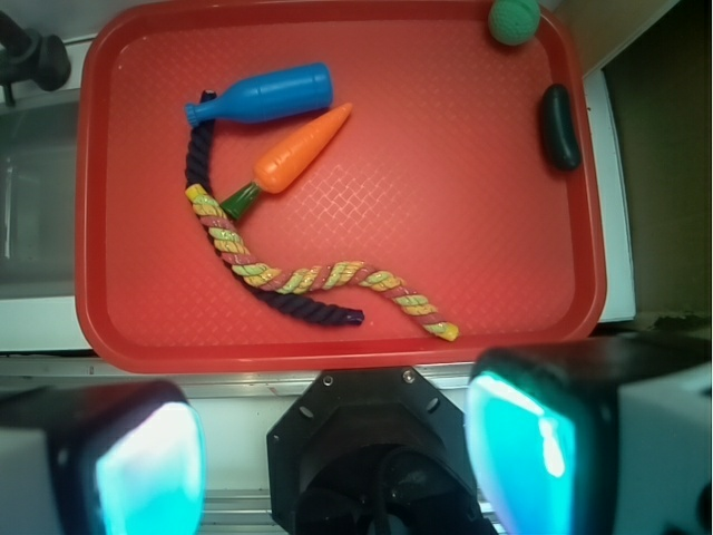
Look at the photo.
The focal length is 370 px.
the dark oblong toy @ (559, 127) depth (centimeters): 27.3
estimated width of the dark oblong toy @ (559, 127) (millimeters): 24
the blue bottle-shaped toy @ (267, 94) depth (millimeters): 262
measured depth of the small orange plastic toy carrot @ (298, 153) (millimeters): 268
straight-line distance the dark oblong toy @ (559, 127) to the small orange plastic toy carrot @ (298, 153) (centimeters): 20.2
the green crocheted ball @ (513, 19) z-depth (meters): 0.268
